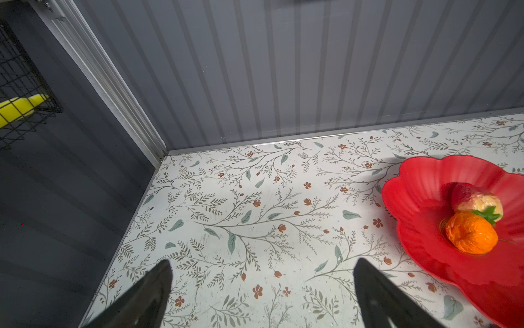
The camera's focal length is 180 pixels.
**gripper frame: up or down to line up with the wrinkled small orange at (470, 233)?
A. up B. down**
B. down

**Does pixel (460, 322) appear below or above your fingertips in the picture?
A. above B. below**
B. below

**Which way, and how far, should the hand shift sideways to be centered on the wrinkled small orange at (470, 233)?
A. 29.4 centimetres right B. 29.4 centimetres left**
A. 29.4 centimetres right

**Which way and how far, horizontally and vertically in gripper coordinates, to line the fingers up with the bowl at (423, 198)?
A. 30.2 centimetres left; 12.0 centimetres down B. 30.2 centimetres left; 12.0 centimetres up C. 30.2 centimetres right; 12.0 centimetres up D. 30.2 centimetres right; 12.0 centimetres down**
D. 30.2 centimetres right; 12.0 centimetres down

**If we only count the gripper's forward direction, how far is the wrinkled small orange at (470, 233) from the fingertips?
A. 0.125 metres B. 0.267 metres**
A. 0.125 metres

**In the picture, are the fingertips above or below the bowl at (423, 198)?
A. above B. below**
B. below

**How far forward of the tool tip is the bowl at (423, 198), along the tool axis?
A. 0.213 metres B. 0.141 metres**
A. 0.213 metres

